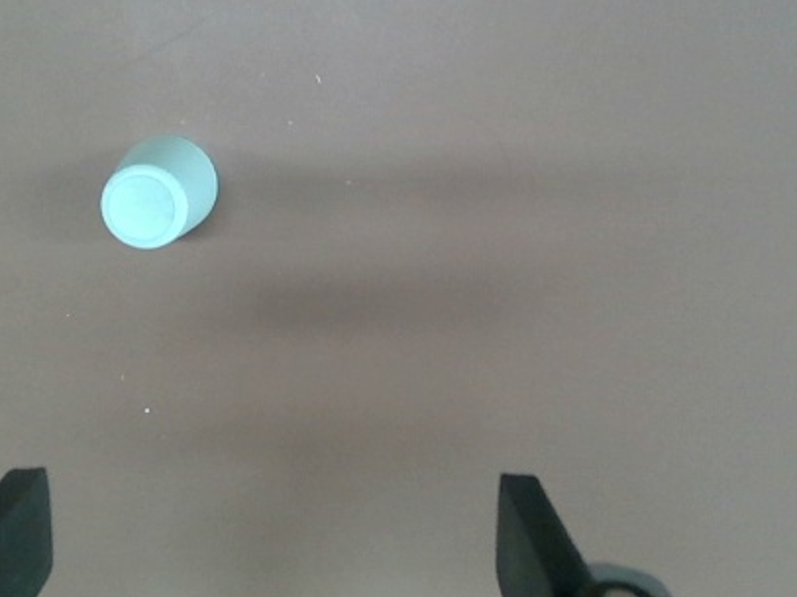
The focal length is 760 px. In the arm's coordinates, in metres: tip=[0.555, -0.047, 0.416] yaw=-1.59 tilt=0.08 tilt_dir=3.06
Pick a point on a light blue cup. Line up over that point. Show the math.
Light blue cup: pixel (159, 193)
Where the gripper would land: (315, 188)
Gap right in the image ≈ -0.098 m
Gap up in the image ≈ 0.012 m
Image right, in the arm's axes = (cos(yaw), sin(yaw)) = (cos(-1.59), sin(-1.59)) = (-0.019, -1.000)
Image up, in the arm's axes = (-sin(yaw), cos(yaw)) = (1.000, -0.019)
Move = gap right · image right + gap up · image up = -0.098 · (-0.019, -1.000) + 0.012 · (1.000, -0.019) = (0.014, 0.098) m
Goal = tip + move = (0.555, -0.047) + (0.014, 0.098) = (0.569, 0.051) m
Distance to move = √(0.014² + 0.098²) = 0.099 m
Lined up to begin with (within 0.02 m)? 0.099 ≥ 0.02, so no
